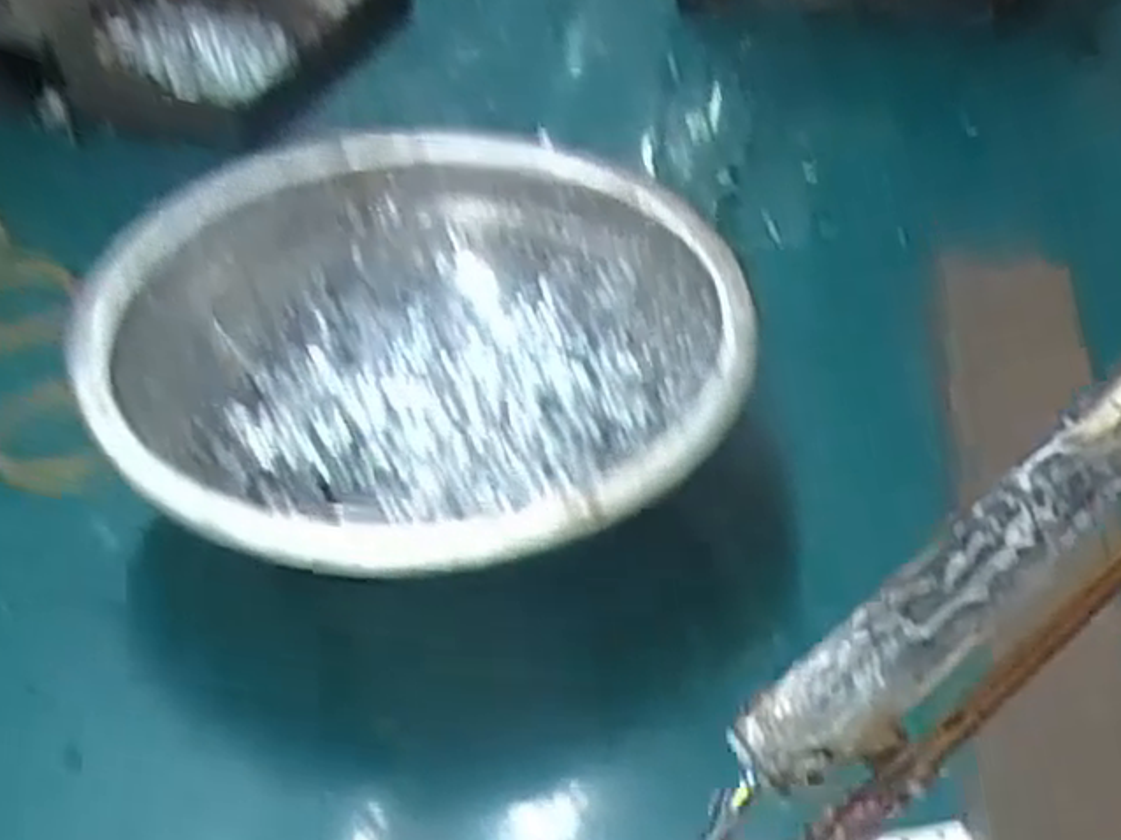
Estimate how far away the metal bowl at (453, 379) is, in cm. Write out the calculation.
Edges: (65, 352), (758, 352)
True size ≈ 14.2 cm
Size in pixels = 758 - 65 = 693 px
Focal length ≈ 1330 px
Depth = focal length * true size / size in pixels = 1330 * 14.2 / 693 = 27.3 cm
